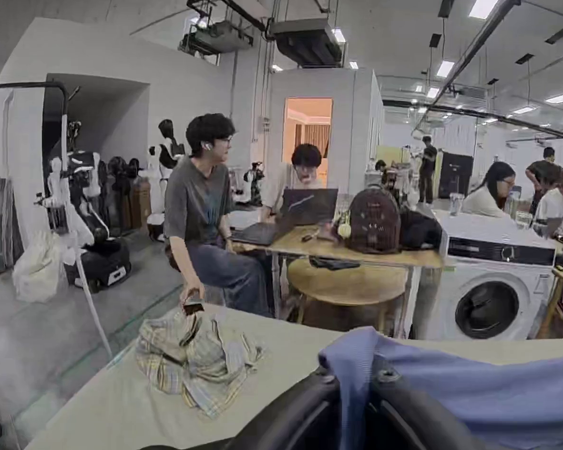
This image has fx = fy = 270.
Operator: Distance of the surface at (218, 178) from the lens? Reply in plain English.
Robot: The camera is separated from the surface at (218, 178) by 5.1ft.
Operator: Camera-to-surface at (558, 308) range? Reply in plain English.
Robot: The distance between the lens and the surface at (558, 308) is 4.1ft.
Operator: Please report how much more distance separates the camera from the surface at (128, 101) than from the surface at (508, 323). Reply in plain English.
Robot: Seen from the camera, the surface at (128, 101) lies further off than the surface at (508, 323) by about 10.5ft.
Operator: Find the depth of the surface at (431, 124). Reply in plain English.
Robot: From where the picture was taken, the surface at (431, 124) is about 20.7ft away.
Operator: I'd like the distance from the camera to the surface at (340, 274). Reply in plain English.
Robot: The range from the camera to the surface at (340, 274) is 5.3ft.
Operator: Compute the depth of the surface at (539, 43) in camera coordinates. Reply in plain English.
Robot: The surface at (539, 43) lies at roughly 11.8ft from the camera.
